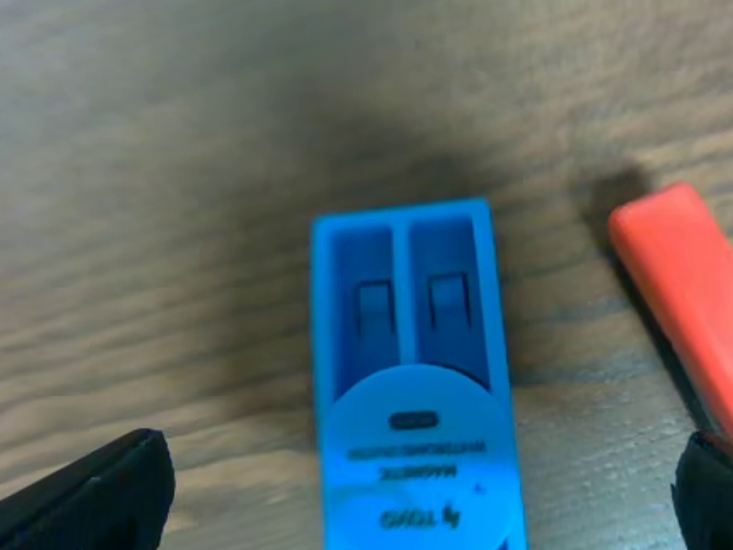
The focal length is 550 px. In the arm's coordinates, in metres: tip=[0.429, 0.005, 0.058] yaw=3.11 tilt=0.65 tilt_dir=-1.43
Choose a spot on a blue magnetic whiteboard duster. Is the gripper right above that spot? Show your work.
Blue magnetic whiteboard duster: at (420, 471)
Spot straight below the gripper: (437, 434)
Error right in the picture ≈ -0.004 m
Error up in the picture ≈ -0.009 m
Picture right, in the arm's axes = (cos(yaw), sin(yaw)) = (cos(3.11), sin(3.11)) = (-1.000, 0.032)
Picture up, in the arm's axes = (-sin(yaw), cos(yaw)) = (-0.032, -1.000)
Move = error right * picture right + error up * picture up = -0.004 * (-1.000, 0.032) + (-0.009) * (-0.032, -1.000) = (0.004, 0.009) m
Goal = tip + move = (0.429, 0.005) + (0.004, 0.009) = (0.433, 0.014) m
Length of the move = sqrt(0.004^2 + 0.009^2) = 0.010 m
Lined up (within 0.02 m)? 0.010 < 0.02, so yes
